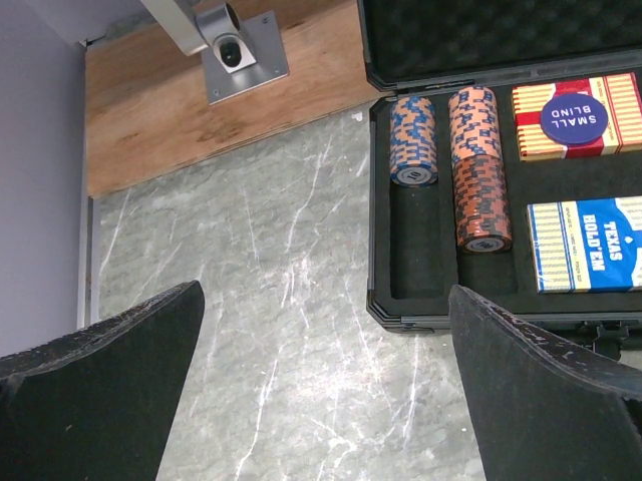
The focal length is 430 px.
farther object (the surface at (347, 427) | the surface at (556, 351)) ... The surface at (347, 427).
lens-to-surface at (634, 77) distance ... 323 mm.
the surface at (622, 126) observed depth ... 311 mm.
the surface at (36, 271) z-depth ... 495 mm.
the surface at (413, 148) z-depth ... 349 mm.
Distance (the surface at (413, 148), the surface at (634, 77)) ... 179 mm.
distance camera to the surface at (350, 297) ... 403 mm.
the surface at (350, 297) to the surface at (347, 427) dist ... 113 mm.
